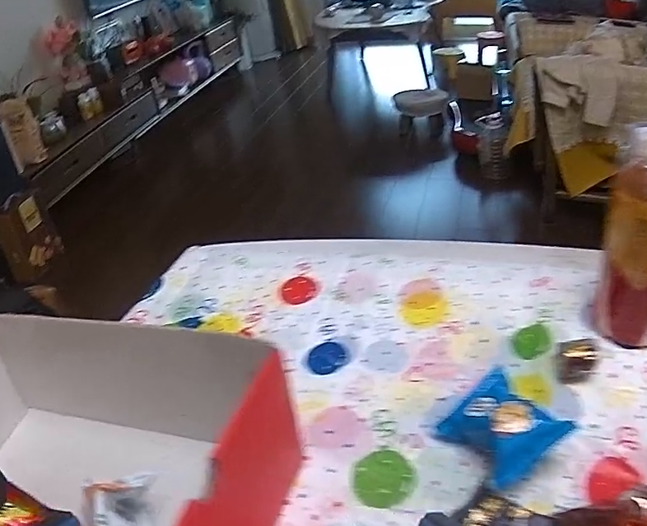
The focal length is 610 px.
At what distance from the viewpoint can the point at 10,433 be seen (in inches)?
19.04

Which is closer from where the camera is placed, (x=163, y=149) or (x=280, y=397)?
(x=280, y=397)

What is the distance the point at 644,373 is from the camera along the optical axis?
1.490ft

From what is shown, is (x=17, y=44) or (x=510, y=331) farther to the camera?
(x=17, y=44)

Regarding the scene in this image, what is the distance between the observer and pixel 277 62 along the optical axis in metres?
4.54

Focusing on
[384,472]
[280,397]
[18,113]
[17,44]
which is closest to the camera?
[280,397]

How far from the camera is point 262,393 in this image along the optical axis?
0.35 m

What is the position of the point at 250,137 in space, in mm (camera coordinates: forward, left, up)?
(3195, 370, 671)

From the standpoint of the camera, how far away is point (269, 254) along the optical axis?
677mm

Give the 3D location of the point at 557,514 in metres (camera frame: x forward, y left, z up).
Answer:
(0.344, -0.152, -0.151)

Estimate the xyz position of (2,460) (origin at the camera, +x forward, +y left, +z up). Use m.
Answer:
(0.458, 0.276, -0.163)

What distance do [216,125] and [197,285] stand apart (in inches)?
117.60

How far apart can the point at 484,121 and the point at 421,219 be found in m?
0.54

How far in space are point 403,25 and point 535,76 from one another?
1530 millimetres

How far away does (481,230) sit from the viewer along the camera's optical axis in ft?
6.94

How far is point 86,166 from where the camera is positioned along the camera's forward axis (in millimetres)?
2701

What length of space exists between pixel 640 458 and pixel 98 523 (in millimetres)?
370

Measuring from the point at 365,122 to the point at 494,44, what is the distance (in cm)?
130.9

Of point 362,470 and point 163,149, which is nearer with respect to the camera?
point 362,470

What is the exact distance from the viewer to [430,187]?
244.1cm

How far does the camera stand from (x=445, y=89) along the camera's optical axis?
3494 mm

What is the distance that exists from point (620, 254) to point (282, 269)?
0.34 meters

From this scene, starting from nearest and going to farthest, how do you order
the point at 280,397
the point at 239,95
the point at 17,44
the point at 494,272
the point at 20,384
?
the point at 280,397 < the point at 20,384 < the point at 494,272 < the point at 17,44 < the point at 239,95
